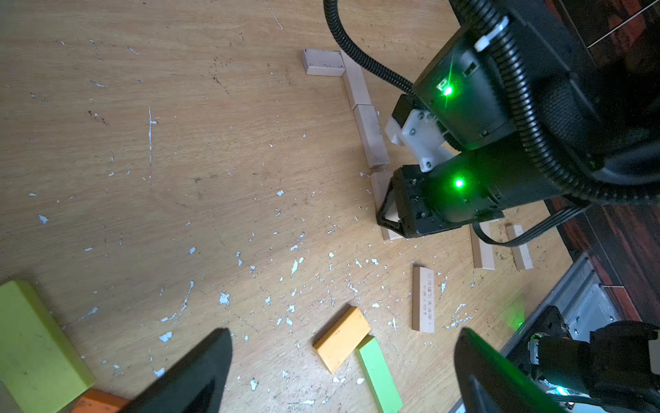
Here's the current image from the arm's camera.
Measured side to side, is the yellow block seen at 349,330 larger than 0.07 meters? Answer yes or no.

no

